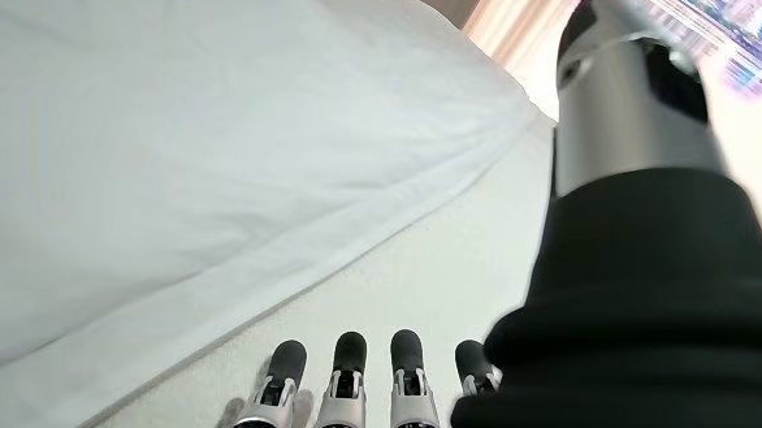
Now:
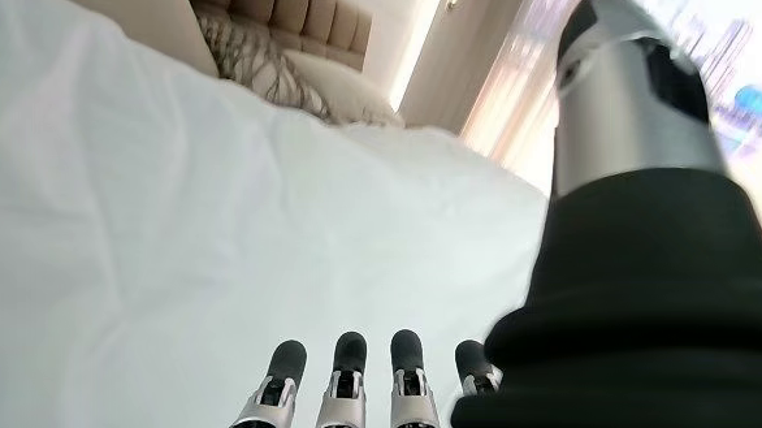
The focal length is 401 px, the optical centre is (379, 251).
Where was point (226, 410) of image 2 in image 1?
[21, 199]
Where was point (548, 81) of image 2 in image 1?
out of view
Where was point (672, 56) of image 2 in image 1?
on the gripper
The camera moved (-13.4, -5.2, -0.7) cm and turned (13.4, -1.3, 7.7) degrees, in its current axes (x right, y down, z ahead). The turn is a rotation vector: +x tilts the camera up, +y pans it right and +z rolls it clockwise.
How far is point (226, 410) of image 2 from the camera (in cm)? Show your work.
Same point in image 1: (21, 199)
Lens distortion: small
Without the rotation = (21, 199) rotated by (-13.4, 1.3, -7.7) degrees = (36, 341)
Shift in x = 36 - 226 = -190 px
Pixels from centre = 36 - 379 = -343 px
Depth = (focal length * move right - pixels from centre * move ahead) / shift = (401 * (-13.4) - (-343) * (-0.7)) / (-190) = (-5373.4 - 240.1) / (-190) = -5613.5 / (-190) = 29.5 cm
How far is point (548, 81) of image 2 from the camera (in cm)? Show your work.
Same point in image 1: out of view, so can't triangulate
Depth ~ 294.5 cm
